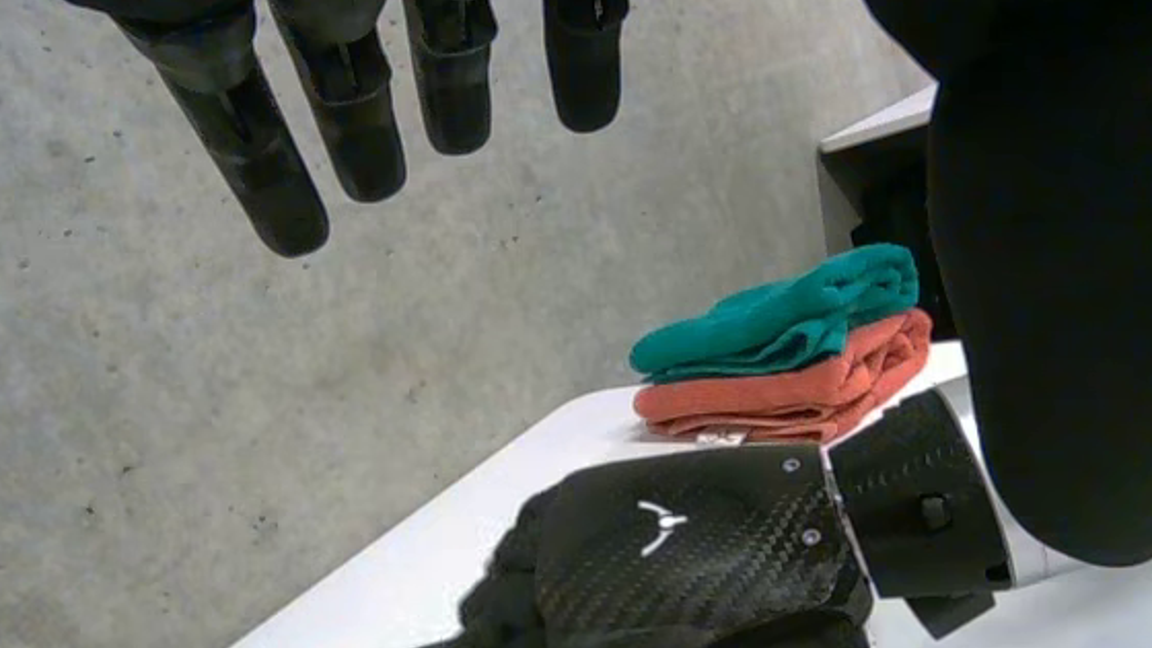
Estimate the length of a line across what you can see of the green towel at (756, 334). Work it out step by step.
Real size ≈ 24.4 cm
Endpoints: (649, 376), (916, 274)
Size in pixels = sqrt((916 - 649)^2 + (376 - 274)^2) = 286 px
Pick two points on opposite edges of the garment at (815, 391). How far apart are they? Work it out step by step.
Real size ≈ 23.2 cm
Endpoints: (669, 434), (925, 359)
Size in pixels = sqrt((925 - 669)^2 + (434 - 359)^2) = 267 px
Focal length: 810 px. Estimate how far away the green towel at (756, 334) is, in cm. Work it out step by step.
Depth = focal length * real size / size in pixels = 810 * 24.4 / 286 = 69.1 cm
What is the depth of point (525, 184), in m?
0.993
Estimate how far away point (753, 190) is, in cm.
146.7
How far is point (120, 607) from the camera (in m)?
0.608
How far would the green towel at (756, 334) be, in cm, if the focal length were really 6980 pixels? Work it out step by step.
Depth = focal length * real size / size in pixels = 6980 * 24.4 / 286 = 595.5 cm
